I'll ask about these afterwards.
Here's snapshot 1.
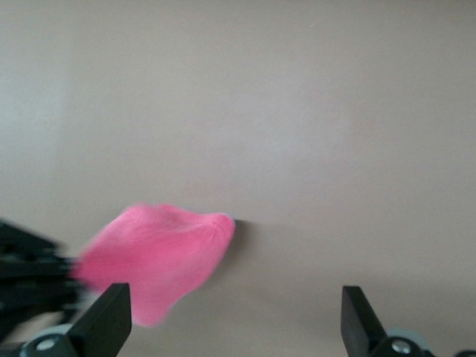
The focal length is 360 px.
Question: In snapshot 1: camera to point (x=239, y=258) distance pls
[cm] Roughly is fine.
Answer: about 52 cm

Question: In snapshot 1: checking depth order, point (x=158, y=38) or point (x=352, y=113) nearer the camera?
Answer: point (x=352, y=113)

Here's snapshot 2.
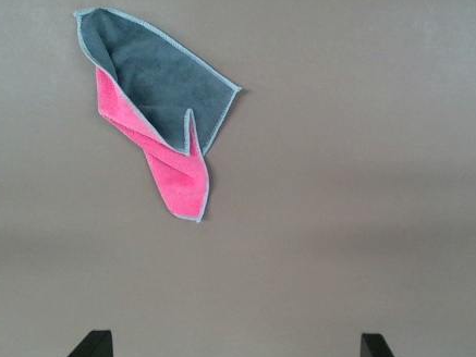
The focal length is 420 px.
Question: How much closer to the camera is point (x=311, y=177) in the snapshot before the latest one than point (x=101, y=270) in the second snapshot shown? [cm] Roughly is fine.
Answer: 12 cm

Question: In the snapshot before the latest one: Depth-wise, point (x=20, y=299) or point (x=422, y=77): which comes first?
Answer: point (x=20, y=299)

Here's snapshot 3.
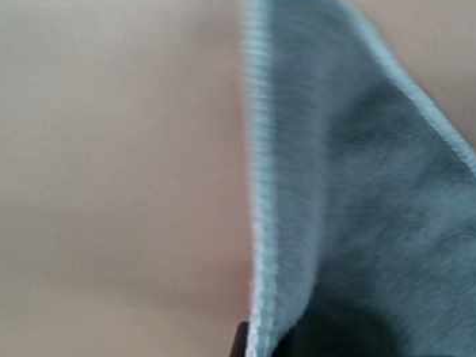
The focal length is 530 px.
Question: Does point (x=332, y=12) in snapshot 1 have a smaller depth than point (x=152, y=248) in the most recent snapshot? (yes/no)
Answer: no

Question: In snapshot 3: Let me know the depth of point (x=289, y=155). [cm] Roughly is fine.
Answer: about 19 cm

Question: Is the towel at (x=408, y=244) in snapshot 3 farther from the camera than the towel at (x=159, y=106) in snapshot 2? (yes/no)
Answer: no

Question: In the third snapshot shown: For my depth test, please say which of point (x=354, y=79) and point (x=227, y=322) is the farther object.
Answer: point (x=227, y=322)

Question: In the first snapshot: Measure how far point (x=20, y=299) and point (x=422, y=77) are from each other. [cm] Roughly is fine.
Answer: about 51 cm

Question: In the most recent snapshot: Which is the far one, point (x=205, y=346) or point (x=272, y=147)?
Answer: point (x=205, y=346)

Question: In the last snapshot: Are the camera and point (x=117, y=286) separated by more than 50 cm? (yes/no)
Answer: no

